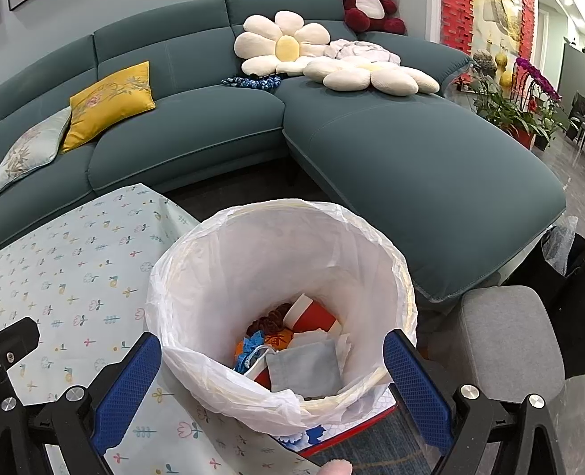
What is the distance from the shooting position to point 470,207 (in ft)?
1.467

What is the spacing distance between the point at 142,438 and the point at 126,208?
35.5 centimetres

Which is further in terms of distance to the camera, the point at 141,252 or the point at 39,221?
the point at 39,221

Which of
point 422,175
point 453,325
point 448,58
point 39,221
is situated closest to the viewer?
point 453,325

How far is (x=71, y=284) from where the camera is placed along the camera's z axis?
11.33 inches

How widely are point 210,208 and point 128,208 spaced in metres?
0.683

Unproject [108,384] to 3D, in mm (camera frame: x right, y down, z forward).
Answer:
(-56, 45, 62)

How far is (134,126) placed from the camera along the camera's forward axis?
78.1 cm

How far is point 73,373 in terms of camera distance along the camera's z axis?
0.659 feet

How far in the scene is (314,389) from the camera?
319 millimetres

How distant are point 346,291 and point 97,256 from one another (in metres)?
0.361

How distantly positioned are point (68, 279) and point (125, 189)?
211mm

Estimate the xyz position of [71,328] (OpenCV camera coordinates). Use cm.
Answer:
(-26.4, 10.5, 24.1)

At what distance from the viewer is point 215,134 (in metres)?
0.815

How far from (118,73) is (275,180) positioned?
0.894 m

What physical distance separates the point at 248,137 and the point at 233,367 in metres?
0.721

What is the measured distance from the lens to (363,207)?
0.564 metres

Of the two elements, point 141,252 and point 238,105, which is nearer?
point 141,252

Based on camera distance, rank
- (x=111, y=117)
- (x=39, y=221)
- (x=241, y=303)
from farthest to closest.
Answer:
(x=111, y=117) > (x=39, y=221) > (x=241, y=303)

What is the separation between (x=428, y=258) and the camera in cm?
43.0

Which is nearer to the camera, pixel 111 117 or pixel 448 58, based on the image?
pixel 111 117

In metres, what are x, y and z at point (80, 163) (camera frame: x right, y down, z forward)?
(-0.713, -0.270, 0.716)

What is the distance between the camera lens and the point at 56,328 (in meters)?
0.239
